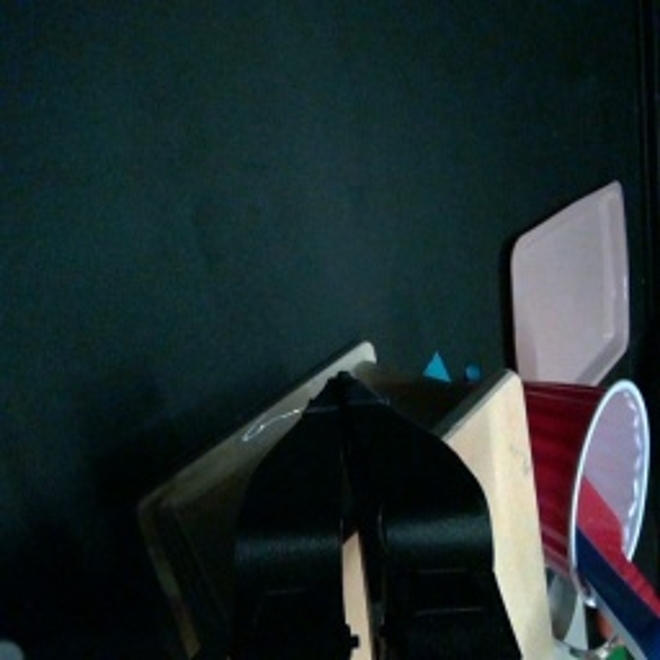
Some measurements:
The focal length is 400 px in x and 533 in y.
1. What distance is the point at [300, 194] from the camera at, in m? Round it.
The camera is 0.22 metres from the point at [300, 194].
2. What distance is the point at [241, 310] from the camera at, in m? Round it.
The camera is 0.21 metres from the point at [241, 310].
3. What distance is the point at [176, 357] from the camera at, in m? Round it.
The camera is 0.19 metres from the point at [176, 357].
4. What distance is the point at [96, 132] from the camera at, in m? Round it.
The camera is 0.17 metres from the point at [96, 132].
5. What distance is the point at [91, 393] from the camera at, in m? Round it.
The camera is 0.17 metres from the point at [91, 393].
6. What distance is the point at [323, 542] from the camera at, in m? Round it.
The camera is 0.07 metres from the point at [323, 542].
